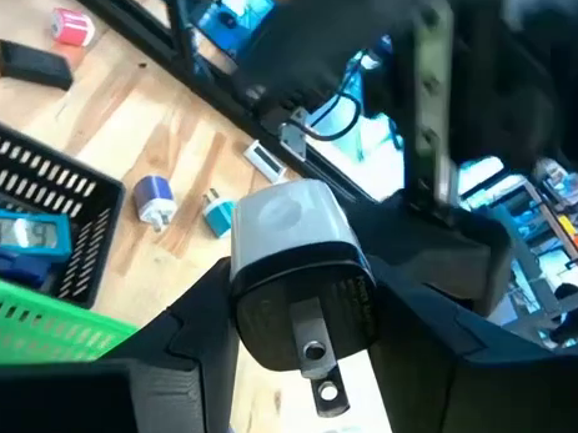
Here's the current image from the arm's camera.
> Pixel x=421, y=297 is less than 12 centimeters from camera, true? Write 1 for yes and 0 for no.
1
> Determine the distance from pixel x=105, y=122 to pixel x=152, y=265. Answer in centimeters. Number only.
16.8
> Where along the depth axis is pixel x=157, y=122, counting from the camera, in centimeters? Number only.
47.3
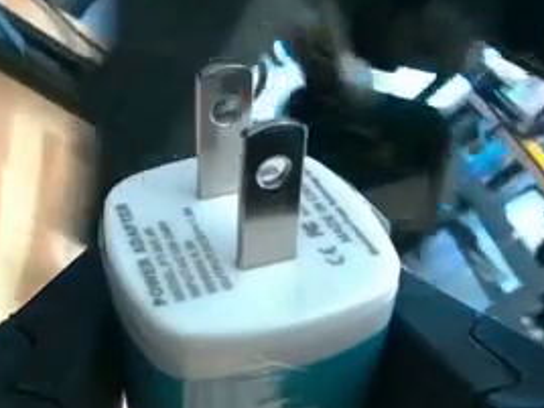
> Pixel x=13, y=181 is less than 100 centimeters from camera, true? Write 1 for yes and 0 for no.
1
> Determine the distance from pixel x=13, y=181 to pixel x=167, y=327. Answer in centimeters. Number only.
43.0
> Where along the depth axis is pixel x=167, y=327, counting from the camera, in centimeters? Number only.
6.3
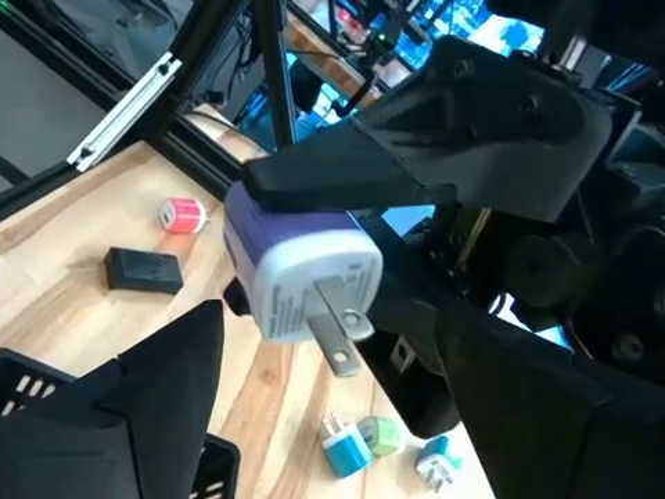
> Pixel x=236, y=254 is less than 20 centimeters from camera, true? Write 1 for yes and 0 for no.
1
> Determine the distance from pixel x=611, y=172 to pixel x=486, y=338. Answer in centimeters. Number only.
7.6
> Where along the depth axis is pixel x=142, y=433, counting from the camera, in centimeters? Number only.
6.0
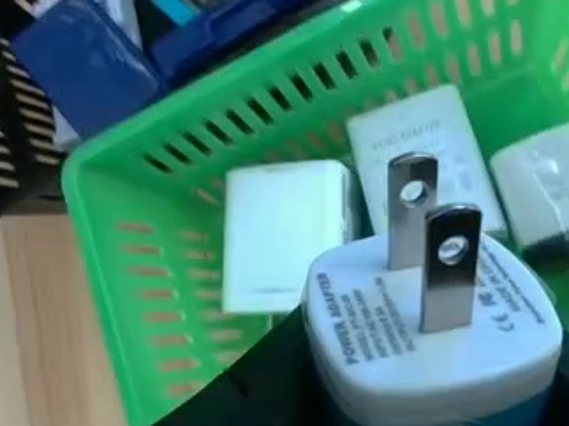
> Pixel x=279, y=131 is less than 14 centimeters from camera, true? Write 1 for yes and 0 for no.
0
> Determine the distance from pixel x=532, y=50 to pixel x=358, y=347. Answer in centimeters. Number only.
14.1
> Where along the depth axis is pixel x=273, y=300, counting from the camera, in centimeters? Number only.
16.3
